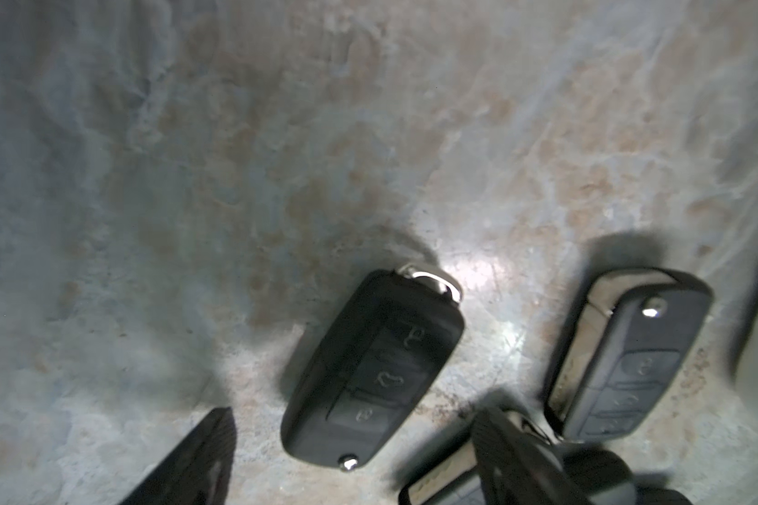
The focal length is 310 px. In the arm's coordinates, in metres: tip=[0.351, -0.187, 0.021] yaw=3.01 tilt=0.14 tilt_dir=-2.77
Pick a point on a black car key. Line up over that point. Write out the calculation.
Black car key: pixel (372, 370)
Spot straight below the gripper: (352, 420)
Error right in the image ≈ 0.005 m
Error up in the image ≈ 0.021 m
Image right, in the arm's axes = (cos(yaw), sin(yaw)) = (cos(3.01), sin(3.01)) = (-0.991, 0.131)
Image up, in the arm's axes = (-sin(yaw), cos(yaw)) = (-0.131, -0.991)
Move = error right × image right + error up × image up = 0.005 × (-0.991, 0.131) + 0.021 × (-0.131, -0.991) = (-0.008, -0.020) m
New position = tip + move = (0.351, -0.187) + (-0.008, -0.020) = (0.343, -0.207) m
Distance to move = √((-0.008)² + (-0.020)²) = 0.022 m
Lined up to begin with (within 0.02 m)? 0.022 ≥ 0.02, so no
